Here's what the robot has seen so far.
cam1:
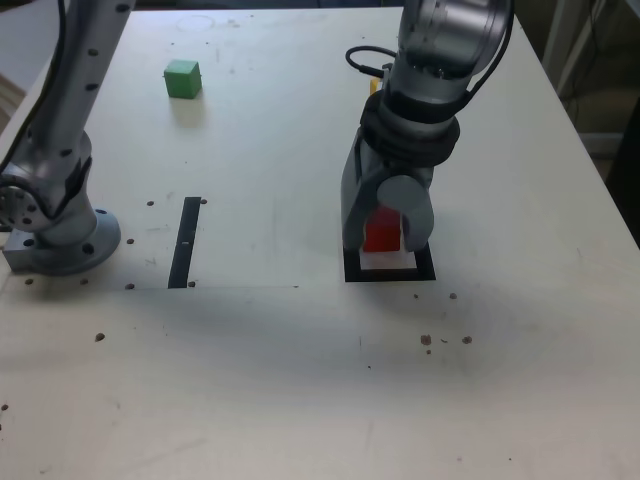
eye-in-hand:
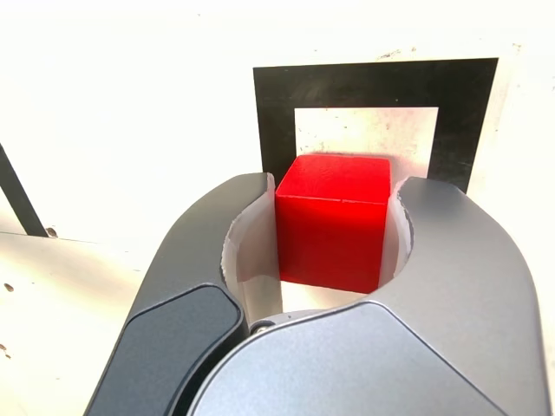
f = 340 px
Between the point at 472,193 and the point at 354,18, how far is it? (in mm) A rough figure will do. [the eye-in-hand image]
93 millimeters
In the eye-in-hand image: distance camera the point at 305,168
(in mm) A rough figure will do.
141 millimeters
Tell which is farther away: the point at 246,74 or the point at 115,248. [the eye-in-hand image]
The point at 115,248
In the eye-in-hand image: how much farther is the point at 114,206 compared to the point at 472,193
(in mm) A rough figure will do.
59 millimeters
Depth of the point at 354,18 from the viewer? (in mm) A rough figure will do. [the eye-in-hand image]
131 millimeters
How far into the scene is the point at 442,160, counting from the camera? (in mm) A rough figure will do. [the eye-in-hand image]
150 millimeters
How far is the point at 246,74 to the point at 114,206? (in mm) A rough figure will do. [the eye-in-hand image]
123 millimeters
